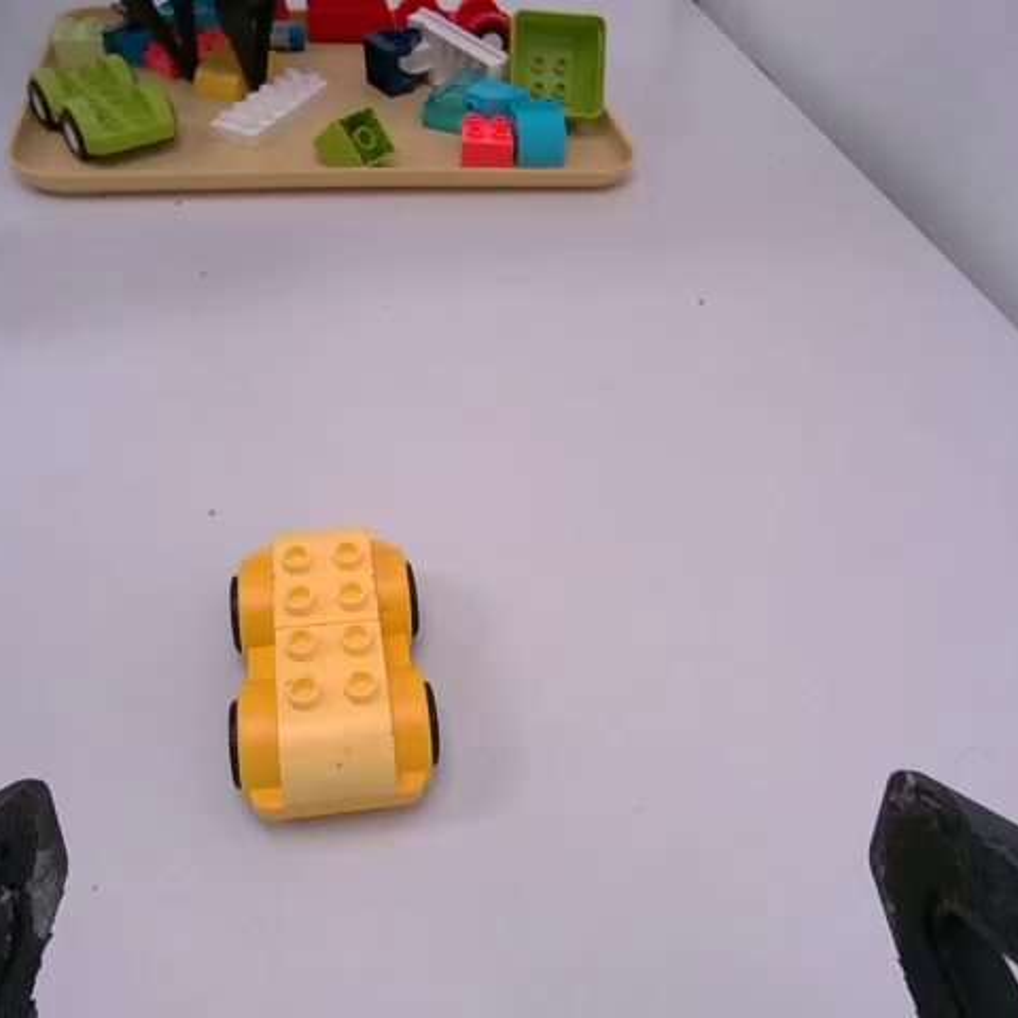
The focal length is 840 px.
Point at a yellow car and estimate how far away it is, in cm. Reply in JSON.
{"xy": [331, 726], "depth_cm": 23.0}
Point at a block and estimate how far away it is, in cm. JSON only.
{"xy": [357, 138], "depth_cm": 49.1}
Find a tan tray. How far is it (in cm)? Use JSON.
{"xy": [196, 160], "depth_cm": 50.0}
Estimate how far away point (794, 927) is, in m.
0.24
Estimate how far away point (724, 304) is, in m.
0.45
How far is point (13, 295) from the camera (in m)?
0.41
